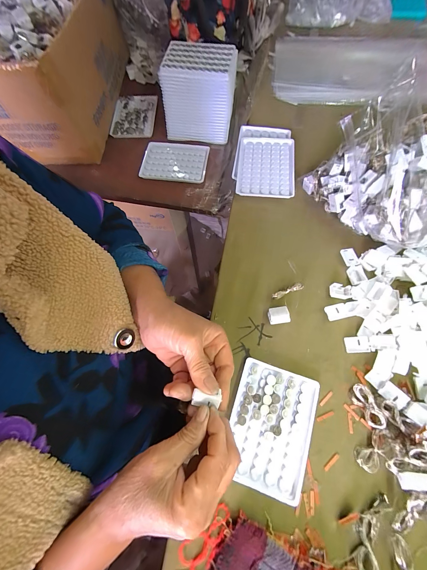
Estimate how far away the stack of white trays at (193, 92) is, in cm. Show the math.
Opposite edges: (199, 42), (199, 142)
Physical size ≈ 19.3 cm
Apparent size = 142 − 42 = 100 px
Focal length ≈ 240 px
Depth = focal length × physical size ÷ apparent size = 240 × 19.3 ÷ 100 = 46.3 cm
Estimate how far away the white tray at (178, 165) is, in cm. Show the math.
Opposite edges: (142, 159), (207, 165)
Physical size ≈ 13.1 cm
Apparent size = √((207 − 142)² + (165 − 159)²) = 65 px
Depth = focal length × physical size ÷ apparent size = 240 × 13.1 ÷ 65 = 48.4 cm
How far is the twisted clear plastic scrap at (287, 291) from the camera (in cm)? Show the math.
Opposite edges: (272, 298), (303, 285)
Physical size ≈ 4.7 cm
Apparent size = √((303 − 272)² + (298 − 285)²) = 34 px
Depth = focal length × physical size ÷ apparent size = 240 × 4.7 ÷ 34 = 33.2 cm
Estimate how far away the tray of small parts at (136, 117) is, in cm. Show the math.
Opposite edges: (113, 117), (155, 117)
Physical size ≈ 9.4 cm
Apparent size = 155 − 113 = 42 px
Depth = focal length × physical size ÷ apparent size = 240 × 9.4 ÷ 42 = 53.7 cm
